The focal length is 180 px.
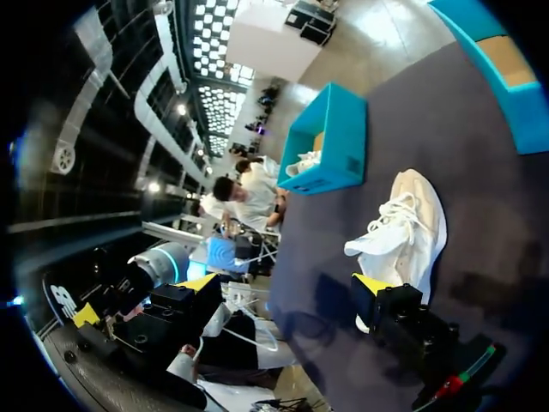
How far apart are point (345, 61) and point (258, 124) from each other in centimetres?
505.6

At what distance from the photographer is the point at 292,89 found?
504.2 cm

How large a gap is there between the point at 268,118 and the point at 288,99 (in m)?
1.87

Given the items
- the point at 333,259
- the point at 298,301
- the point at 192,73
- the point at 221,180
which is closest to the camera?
the point at 333,259

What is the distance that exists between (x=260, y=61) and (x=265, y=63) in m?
0.18

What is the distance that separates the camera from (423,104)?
10.62 inches

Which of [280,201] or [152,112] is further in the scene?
[152,112]

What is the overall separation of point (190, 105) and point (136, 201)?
458.8 cm

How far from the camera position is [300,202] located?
0.83m

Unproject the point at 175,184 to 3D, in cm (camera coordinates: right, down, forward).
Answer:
(-485.1, -117.8, 675.4)

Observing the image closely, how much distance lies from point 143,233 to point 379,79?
26.044 feet

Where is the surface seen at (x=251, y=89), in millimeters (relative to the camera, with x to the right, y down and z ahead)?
(-1362, -4740, 5813)

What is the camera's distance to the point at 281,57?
155.91 inches

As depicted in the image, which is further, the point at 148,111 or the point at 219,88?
the point at 219,88

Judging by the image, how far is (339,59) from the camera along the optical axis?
7.992ft

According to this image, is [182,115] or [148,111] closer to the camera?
[148,111]

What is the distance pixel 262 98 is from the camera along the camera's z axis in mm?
6002

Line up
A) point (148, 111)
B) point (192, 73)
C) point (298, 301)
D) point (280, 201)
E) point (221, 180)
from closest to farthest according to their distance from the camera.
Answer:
point (298, 301) → point (221, 180) → point (280, 201) → point (148, 111) → point (192, 73)

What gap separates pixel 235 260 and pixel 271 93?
620.3 cm

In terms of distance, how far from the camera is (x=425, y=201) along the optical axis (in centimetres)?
22.3

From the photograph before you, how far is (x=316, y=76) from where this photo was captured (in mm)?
3435

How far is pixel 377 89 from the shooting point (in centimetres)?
42.8

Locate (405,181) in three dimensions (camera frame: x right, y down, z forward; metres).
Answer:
(0.203, -0.051, 0.258)
